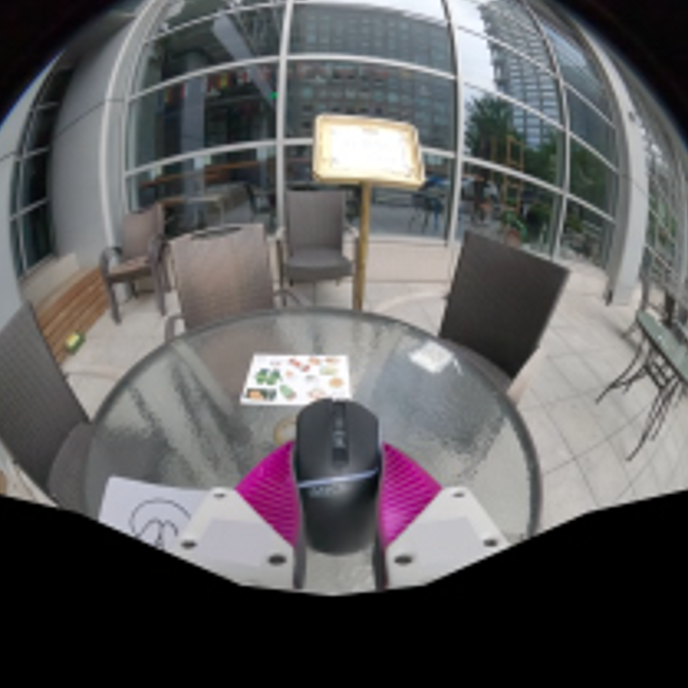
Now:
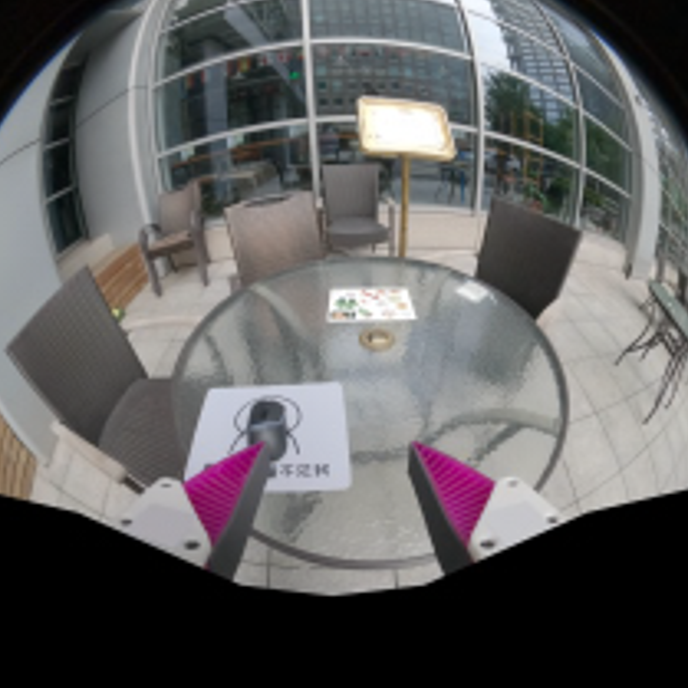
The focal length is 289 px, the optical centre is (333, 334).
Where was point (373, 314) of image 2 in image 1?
[297, 394]
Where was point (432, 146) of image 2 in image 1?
[398, 171]
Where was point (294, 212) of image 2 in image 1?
[242, 246]
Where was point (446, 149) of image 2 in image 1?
[413, 175]
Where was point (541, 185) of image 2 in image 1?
[519, 212]
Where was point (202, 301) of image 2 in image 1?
[157, 333]
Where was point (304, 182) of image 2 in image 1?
[272, 208]
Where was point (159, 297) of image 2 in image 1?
[118, 325]
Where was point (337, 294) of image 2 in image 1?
[260, 363]
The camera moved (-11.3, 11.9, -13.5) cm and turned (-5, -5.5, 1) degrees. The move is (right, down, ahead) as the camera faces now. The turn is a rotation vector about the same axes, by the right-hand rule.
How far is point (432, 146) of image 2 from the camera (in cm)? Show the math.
In image 1: (398, 171)
Lens distortion: too large to triangulate
Depth ≈ 101.0 cm
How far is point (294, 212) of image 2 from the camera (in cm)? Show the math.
In image 1: (242, 246)
Lens distortion: too large to triangulate
Depth ≈ 147.4 cm
